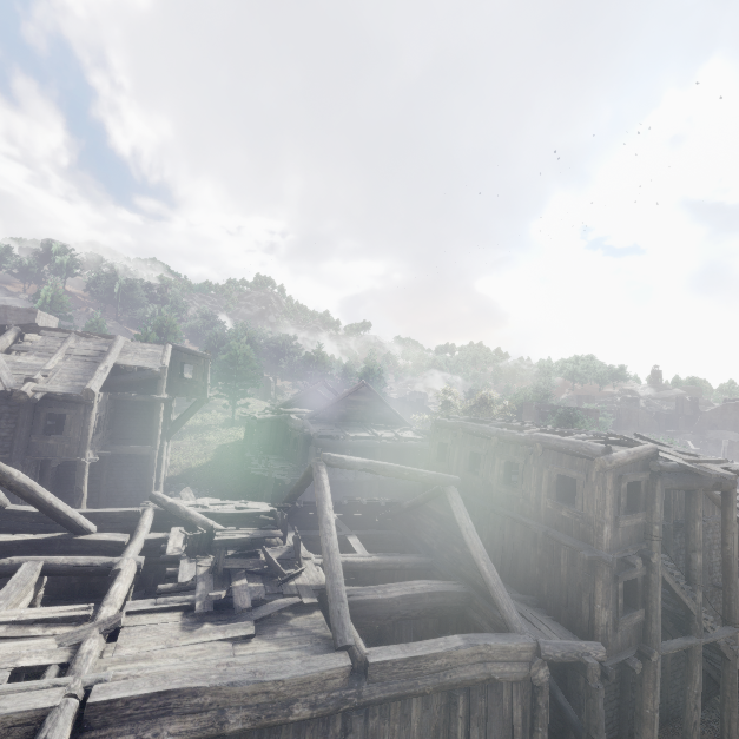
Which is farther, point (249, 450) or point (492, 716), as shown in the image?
point (249, 450)

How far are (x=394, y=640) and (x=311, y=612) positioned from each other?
2.96 m

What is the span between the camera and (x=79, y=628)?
7370 mm

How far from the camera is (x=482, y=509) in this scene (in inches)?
593

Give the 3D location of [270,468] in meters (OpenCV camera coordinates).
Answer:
(-5.77, 5.84, 21.99)

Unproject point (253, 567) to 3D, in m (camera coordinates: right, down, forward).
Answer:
(-3.02, 5.21, 9.84)

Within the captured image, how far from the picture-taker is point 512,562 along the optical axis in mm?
13283

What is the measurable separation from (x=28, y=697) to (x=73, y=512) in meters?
6.40

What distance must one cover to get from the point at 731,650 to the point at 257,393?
6881cm

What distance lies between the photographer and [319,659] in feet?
24.1

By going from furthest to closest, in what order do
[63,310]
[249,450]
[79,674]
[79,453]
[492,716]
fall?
[63,310], [249,450], [79,453], [492,716], [79,674]

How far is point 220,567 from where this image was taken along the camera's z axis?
9422 mm

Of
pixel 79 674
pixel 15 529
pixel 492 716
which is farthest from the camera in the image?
pixel 15 529

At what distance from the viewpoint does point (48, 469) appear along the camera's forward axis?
18936mm

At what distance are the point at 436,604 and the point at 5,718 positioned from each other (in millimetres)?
8914

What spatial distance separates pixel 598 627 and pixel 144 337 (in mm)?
31837

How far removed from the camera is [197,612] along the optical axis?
8.08m

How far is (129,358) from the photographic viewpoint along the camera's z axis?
20221 mm

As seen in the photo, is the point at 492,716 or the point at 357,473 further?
the point at 357,473

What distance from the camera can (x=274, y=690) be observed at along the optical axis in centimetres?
671

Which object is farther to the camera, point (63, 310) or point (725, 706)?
point (63, 310)

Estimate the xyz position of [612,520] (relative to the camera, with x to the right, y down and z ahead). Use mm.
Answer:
(7069, 4424, 10872)

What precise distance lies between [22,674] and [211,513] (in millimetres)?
6154
